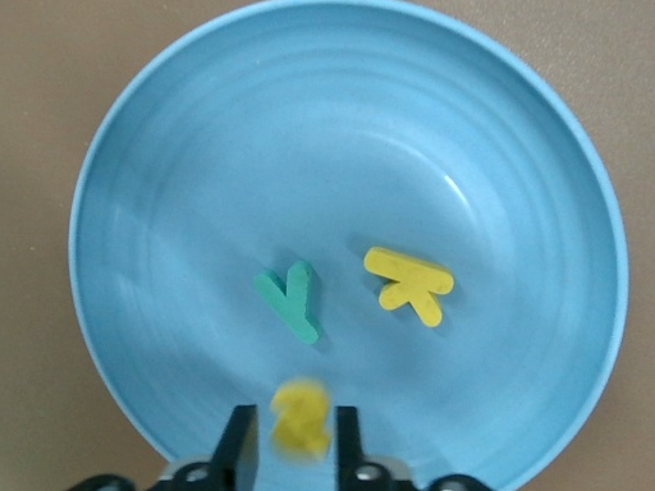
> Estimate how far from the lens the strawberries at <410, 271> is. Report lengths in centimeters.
Can't see any strawberries.
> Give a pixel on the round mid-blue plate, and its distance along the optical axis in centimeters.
<168, 127>, 18.2 centimeters
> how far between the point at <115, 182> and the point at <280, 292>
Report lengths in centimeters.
Around 7.6 centimeters.
